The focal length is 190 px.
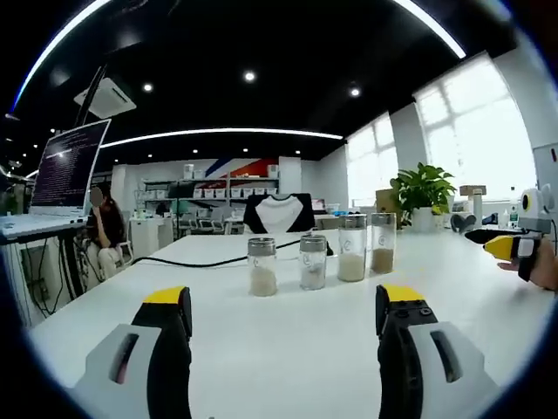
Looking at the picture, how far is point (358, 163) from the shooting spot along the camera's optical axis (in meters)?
3.866

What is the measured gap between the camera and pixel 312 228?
3.802 ft

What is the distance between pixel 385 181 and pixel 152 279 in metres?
3.552

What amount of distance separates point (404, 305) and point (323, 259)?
231 millimetres

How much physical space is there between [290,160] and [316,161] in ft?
2.861

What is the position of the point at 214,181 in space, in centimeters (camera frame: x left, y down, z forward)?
(205.2, -76.5, 500.9)

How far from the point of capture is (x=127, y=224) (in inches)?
57.23

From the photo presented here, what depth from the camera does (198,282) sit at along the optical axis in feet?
0.988

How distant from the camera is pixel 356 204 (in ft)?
13.199

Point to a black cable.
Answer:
(191, 265)

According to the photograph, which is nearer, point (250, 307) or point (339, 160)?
point (250, 307)

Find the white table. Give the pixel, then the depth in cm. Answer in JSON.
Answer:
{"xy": [288, 349], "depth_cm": 14.0}

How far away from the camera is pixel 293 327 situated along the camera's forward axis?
179 millimetres

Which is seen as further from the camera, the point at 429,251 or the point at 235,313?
the point at 429,251

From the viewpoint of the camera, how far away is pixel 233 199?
4909 millimetres

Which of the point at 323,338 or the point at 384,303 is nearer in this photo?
the point at 384,303

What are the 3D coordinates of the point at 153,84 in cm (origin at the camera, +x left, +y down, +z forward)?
(214.8, -200.7, 188.0)

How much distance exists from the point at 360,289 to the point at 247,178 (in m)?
5.073

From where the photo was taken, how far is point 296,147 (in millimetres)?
5295
